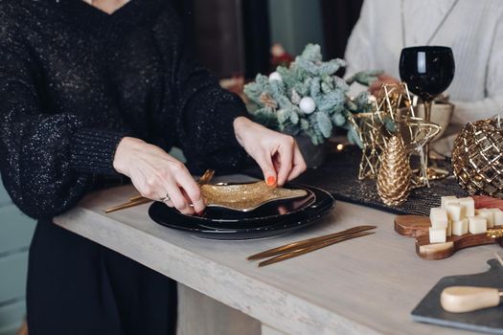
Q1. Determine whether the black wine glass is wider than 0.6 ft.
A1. No

